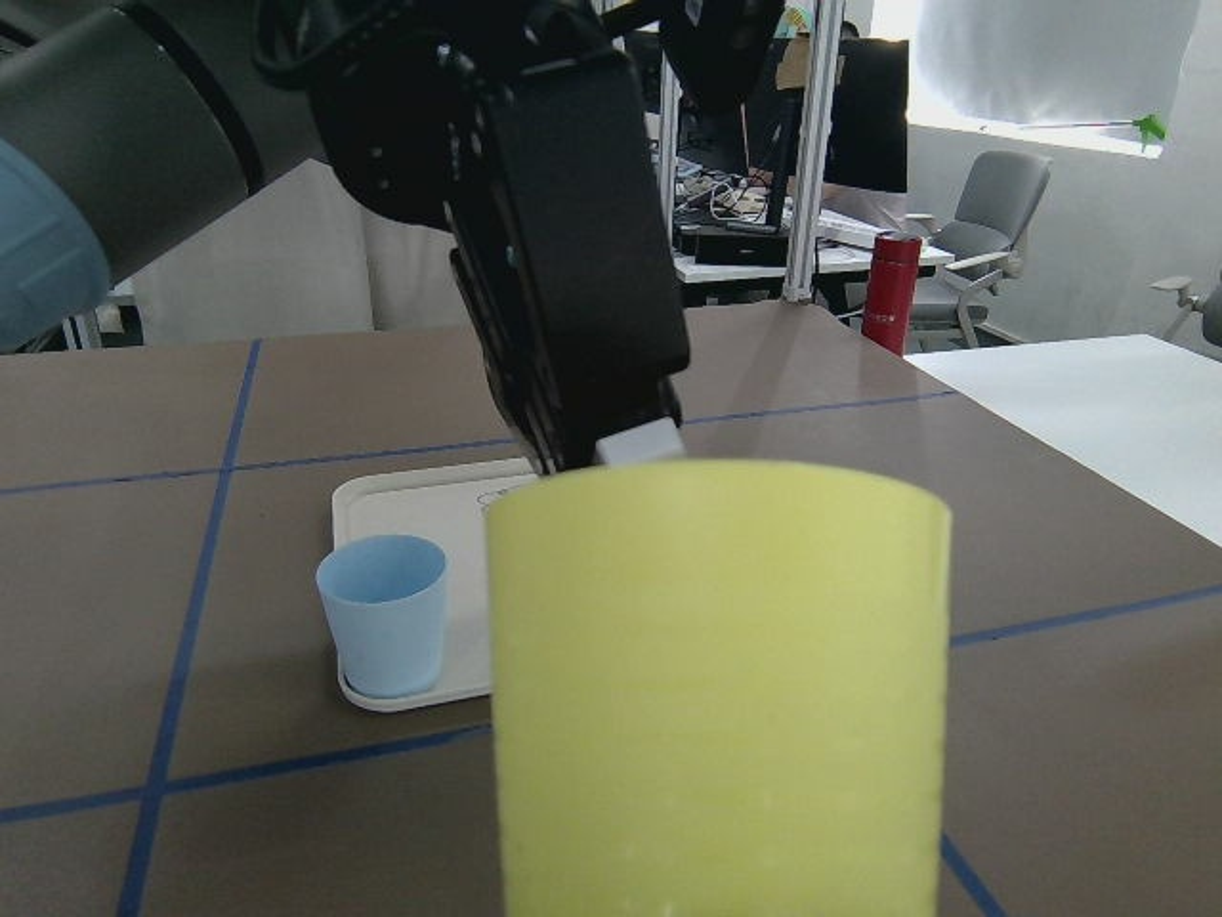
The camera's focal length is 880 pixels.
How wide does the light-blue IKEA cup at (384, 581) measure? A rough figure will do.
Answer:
In reality, the light-blue IKEA cup at (384, 581) is 7 cm wide.
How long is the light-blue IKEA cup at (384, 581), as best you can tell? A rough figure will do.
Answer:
At its longest, the light-blue IKEA cup at (384, 581) measures roughly 10 cm.
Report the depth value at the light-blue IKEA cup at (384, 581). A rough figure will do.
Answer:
In camera coordinates, the light-blue IKEA cup at (384, 581) has a depth of 56 cm.
